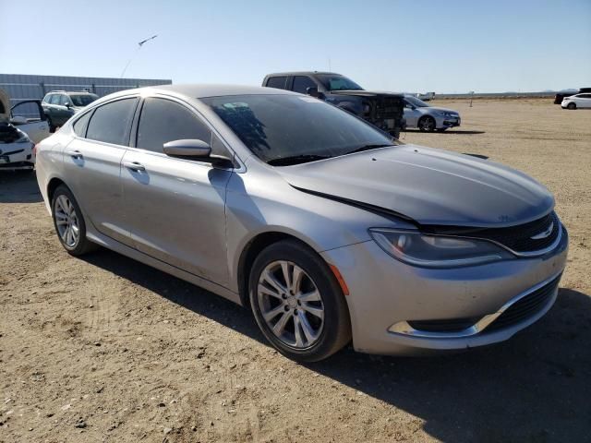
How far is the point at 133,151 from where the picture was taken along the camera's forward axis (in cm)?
399

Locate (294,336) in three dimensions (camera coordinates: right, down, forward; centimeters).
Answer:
(-1, 71, 309)

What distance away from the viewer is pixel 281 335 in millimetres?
3115

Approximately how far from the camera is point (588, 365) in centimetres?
297

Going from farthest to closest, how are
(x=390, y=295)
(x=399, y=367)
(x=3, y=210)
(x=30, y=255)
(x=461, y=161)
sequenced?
(x=3, y=210)
(x=30, y=255)
(x=461, y=161)
(x=399, y=367)
(x=390, y=295)

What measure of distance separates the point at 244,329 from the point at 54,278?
2078 millimetres

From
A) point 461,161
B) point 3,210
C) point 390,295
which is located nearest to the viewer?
point 390,295

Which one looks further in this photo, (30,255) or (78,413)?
(30,255)

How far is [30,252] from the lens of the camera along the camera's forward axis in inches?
206

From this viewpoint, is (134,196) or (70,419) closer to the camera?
(70,419)

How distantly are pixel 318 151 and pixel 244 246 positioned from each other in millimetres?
887

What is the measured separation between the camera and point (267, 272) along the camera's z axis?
3.05 metres

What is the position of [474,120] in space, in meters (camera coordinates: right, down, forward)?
(9.45, -5.35, 26.28)

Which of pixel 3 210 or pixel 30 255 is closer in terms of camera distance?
pixel 30 255

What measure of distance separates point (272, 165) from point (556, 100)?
51.9m

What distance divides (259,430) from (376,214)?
126 cm

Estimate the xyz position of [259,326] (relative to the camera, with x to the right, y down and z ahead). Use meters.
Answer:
(-0.24, 0.70, 3.30)

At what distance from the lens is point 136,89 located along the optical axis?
169 inches

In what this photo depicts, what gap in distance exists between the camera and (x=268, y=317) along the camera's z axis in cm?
314

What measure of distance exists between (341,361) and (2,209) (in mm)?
6432

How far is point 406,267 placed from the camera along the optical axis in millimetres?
2482

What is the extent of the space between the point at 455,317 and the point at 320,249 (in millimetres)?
771

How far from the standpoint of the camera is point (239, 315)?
376 cm
